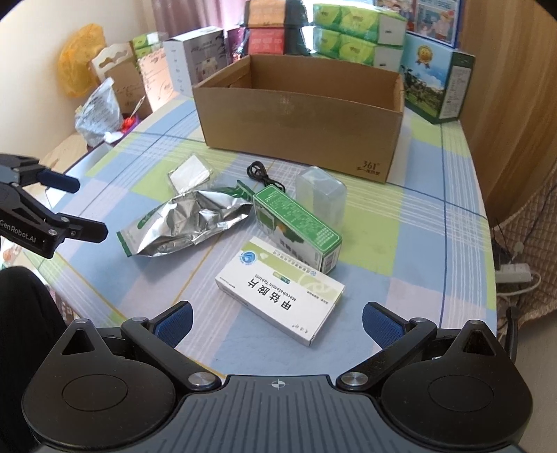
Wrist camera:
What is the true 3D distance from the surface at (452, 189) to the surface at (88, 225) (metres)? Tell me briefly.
The surface at (88, 225) lies at a distance from the surface at (452, 189) of about 0.517 metres.
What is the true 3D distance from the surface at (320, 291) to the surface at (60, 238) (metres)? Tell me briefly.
The surface at (60, 238) lies at a distance from the surface at (320, 291) of about 0.240 metres.
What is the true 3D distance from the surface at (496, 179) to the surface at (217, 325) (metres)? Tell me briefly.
The surface at (217, 325) lies at a distance from the surface at (496, 179) of about 0.994 metres.
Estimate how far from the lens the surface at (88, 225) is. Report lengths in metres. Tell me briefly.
From where the picture was taken, the surface at (88, 225) is about 0.174 metres away.
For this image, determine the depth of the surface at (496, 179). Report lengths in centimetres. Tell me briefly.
The camera is separated from the surface at (496, 179) by 67.1 centimetres.
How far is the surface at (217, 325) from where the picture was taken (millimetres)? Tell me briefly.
Measured from the camera, the surface at (217, 325) is 267 millimetres away.
